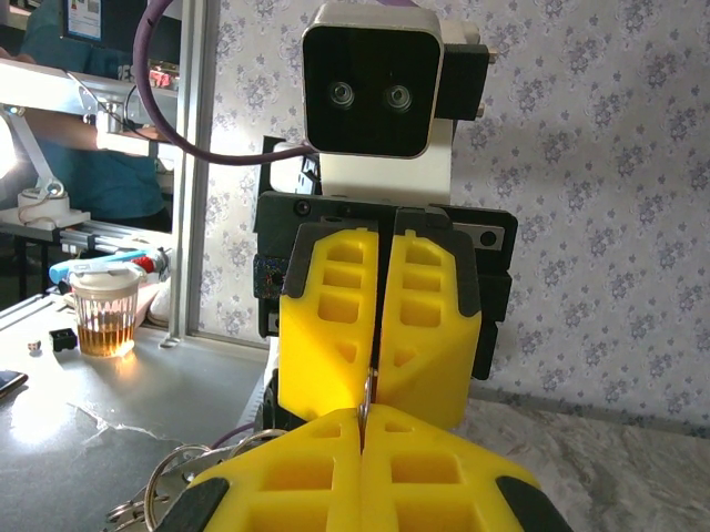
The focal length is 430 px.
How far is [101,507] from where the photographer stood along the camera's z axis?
42.3cm

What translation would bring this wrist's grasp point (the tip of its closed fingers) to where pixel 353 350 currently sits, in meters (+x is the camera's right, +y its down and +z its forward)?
(-0.002, -0.015, 0.012)

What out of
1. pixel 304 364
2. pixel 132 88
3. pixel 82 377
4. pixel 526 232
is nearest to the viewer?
pixel 304 364

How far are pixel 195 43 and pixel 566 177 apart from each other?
590 mm

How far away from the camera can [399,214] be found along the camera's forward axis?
151 millimetres

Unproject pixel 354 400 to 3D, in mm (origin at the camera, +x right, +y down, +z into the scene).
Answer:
(0, 30, 97)

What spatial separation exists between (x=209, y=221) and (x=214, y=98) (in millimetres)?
195

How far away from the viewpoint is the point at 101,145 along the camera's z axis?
820 mm

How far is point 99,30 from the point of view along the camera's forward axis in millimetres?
664

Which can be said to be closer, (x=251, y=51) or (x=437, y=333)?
(x=437, y=333)

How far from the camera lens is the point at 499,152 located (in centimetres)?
66.5

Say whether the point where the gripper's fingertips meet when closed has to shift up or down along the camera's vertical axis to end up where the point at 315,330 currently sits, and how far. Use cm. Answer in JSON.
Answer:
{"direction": "up", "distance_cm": 1.9}

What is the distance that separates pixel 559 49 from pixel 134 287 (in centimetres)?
71.7

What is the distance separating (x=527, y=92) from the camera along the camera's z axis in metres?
0.64

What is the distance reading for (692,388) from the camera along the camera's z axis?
76.6 cm

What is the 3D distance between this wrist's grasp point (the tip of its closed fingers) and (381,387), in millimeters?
10

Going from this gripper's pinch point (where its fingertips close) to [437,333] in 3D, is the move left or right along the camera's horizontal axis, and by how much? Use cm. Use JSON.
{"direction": "right", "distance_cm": 1.9}

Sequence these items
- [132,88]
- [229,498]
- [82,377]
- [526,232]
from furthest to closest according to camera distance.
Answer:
[132,88], [526,232], [82,377], [229,498]

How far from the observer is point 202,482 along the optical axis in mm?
64

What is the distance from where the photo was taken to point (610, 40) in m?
0.61

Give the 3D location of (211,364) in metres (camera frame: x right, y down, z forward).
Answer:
(-0.232, 0.156, 0.692)

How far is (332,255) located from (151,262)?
94.9cm

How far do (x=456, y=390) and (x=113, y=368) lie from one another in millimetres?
660

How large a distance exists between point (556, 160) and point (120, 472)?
2.338ft

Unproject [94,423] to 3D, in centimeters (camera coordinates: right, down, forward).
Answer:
(-32.0, 19.3, 52.5)

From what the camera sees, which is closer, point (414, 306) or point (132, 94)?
point (414, 306)

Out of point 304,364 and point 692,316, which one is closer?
point 304,364
